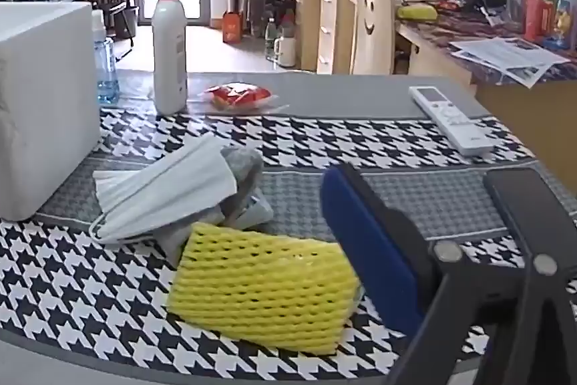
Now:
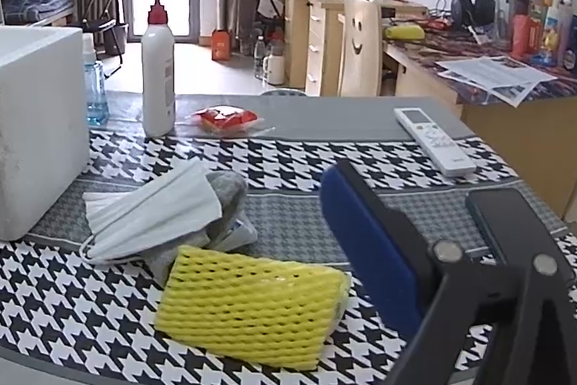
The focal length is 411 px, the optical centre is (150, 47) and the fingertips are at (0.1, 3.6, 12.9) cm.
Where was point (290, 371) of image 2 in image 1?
[308, 356]
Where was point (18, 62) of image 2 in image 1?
[25, 34]
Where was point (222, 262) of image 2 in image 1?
[237, 240]
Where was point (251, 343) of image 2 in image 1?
[268, 325]
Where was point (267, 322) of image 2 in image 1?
[285, 303]
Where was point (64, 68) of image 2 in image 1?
[73, 42]
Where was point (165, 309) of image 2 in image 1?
[178, 290]
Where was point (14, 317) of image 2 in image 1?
[20, 299]
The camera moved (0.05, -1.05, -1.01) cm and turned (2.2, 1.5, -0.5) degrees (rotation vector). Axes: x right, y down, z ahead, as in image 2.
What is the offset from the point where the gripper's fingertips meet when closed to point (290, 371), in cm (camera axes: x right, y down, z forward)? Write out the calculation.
Same point in image 1: (308, 356)
Lens distortion: too large to triangulate
Estimated depth ≈ 18.0 cm
Right of the camera ≈ 8.5 cm
Down from the camera ≈ 19.7 cm
From the fingertips = (right, down, depth) - fingertips = (8.5, 19.7, 18.0) - (0.1, 3.6, 12.9) = (8.4, 16.1, 5.1) cm
Would the fingertips close on that exact spot? no
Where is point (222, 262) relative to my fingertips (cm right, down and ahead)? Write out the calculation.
Same point in image 1: (237, 240)
Lens distortion: too large to triangulate
Estimated depth ≈ 23.5 cm
Right of the camera ≈ 4.6 cm
Down from the camera ≈ 13.8 cm
From the fingertips = (right, down, depth) - fingertips = (4.6, 13.8, 23.5) - (0.1, 3.6, 12.9) = (4.5, 10.2, 10.6) cm
Would the fingertips close on that exact spot? no
